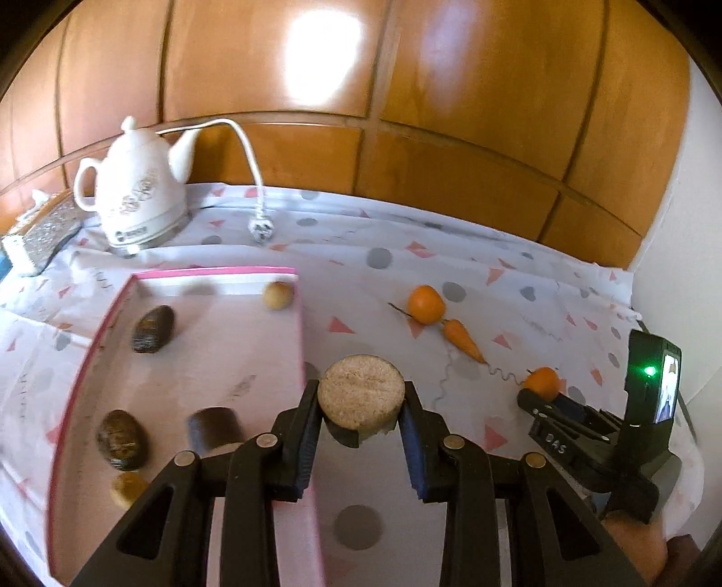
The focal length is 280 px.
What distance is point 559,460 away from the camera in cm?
12.8

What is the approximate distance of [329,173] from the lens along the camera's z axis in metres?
0.409

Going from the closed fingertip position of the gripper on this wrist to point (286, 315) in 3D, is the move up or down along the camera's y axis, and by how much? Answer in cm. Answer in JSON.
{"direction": "up", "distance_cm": 3.3}

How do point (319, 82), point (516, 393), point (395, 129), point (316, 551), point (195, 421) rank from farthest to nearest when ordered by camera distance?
point (395, 129), point (319, 82), point (516, 393), point (195, 421), point (316, 551)

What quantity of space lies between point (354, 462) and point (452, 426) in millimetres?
83

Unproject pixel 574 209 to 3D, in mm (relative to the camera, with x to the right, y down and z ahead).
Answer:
(442, -215, 408)

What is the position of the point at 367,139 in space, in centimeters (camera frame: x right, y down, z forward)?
(1.5, -27.4, 37.4)

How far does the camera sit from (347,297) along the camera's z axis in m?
0.281

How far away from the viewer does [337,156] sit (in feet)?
1.278

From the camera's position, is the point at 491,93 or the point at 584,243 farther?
the point at 584,243

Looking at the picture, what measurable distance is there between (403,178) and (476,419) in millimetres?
377

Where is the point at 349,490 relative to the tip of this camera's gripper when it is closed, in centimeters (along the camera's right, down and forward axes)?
(-0.5, 7.7, 1.9)

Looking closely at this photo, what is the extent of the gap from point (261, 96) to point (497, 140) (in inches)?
15.15

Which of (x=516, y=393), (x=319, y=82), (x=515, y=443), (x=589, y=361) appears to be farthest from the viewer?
(x=319, y=82)

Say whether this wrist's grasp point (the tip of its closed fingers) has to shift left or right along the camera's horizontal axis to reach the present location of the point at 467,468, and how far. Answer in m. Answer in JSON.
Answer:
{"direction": "right", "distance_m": 0.030}

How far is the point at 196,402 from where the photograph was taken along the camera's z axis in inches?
6.71

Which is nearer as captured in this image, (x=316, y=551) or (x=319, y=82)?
(x=316, y=551)

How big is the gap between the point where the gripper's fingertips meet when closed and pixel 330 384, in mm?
32

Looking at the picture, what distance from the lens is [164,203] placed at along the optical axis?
0.288 metres

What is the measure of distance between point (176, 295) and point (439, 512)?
0.298m

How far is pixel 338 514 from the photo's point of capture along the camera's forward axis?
13.7 cm

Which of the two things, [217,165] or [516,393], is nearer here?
[516,393]

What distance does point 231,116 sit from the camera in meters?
0.330

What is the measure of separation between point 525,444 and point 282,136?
505 millimetres

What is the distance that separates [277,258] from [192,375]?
158 millimetres

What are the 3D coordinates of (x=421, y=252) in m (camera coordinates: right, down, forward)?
(0.079, -0.077, 0.334)

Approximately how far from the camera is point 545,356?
27.5 centimetres
